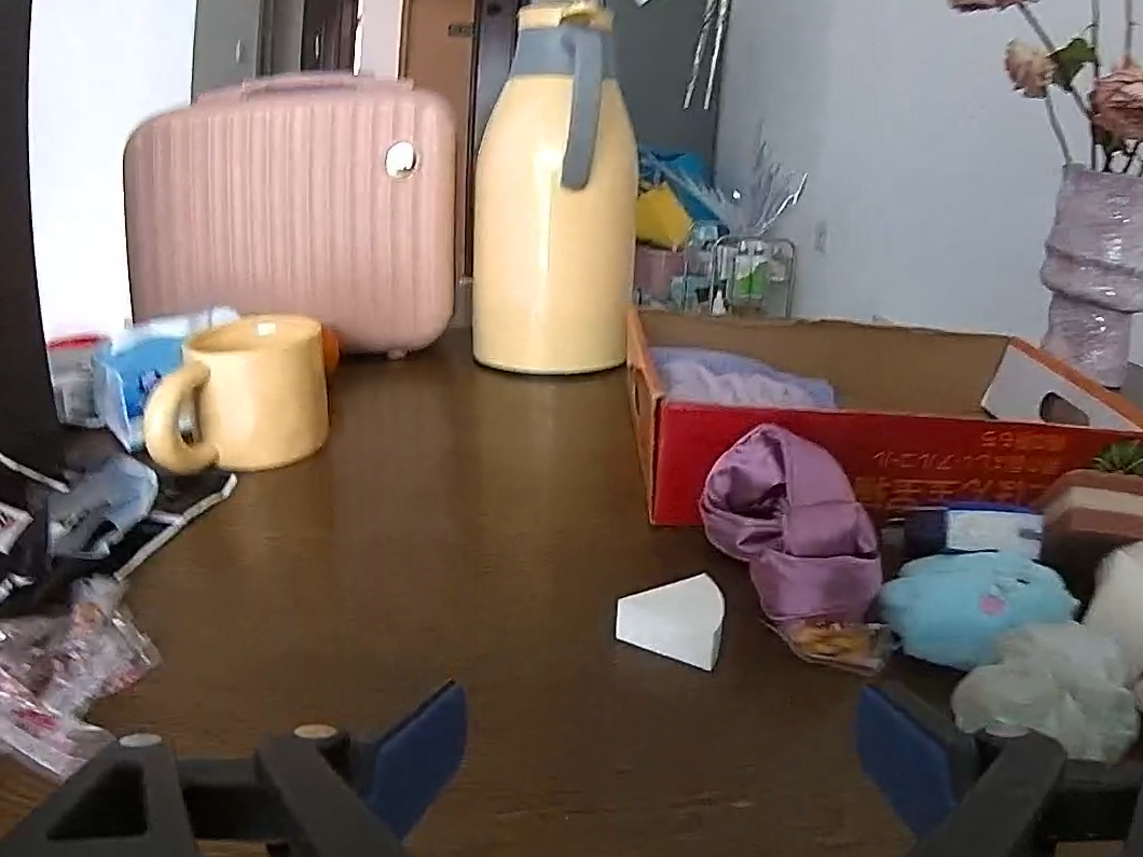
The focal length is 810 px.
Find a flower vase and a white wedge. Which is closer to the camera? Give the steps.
Flower vase: pixel (1101, 277), depth ≈ 75.9 cm
White wedge: pixel (672, 618), depth ≈ 32.1 cm
Compare the depths: 32.1 < 75.9
Answer: white wedge
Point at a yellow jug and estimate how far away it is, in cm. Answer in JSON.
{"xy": [552, 204], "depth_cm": 60.6}
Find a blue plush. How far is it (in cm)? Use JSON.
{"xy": [977, 607], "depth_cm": 31.3}
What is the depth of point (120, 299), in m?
2.396
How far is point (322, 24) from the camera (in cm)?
350.7
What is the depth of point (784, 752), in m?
0.280
